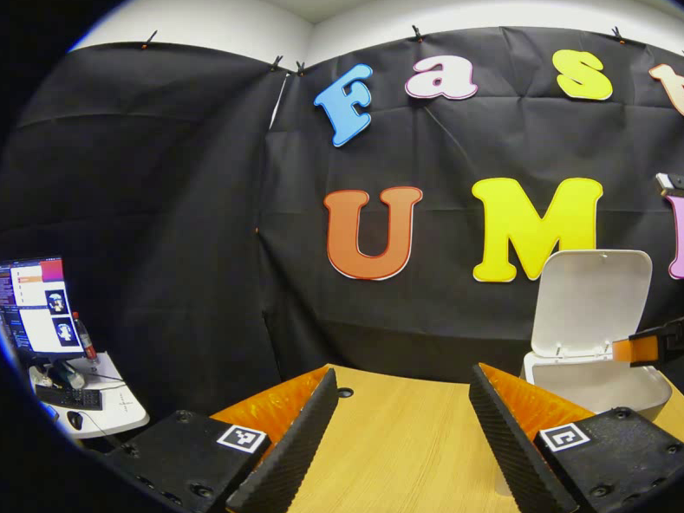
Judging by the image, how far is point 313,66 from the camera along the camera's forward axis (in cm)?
94.7

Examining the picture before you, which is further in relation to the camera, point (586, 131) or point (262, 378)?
point (262, 378)

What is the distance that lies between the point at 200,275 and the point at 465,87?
1109 mm

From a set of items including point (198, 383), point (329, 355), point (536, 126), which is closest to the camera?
point (536, 126)

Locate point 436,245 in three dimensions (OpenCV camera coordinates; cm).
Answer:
(26.8, -3.6, 75.6)

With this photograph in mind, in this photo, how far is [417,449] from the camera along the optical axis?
0.417 m

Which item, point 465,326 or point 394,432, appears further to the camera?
point 465,326

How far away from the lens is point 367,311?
890 mm

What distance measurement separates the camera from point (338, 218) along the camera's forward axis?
3.008 ft

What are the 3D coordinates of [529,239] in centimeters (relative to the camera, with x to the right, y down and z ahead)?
(49.0, -5.2, 61.1)

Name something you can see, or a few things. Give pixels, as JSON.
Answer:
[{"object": "monitor", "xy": [35, 307]}]

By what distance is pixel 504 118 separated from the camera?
24.38 inches

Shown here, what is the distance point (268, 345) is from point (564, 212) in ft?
3.822

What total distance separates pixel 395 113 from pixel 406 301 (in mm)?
703

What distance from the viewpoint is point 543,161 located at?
57.0cm

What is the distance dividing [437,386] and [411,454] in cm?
29.0

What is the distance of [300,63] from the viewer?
0.979 metres

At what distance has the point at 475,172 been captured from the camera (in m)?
0.680
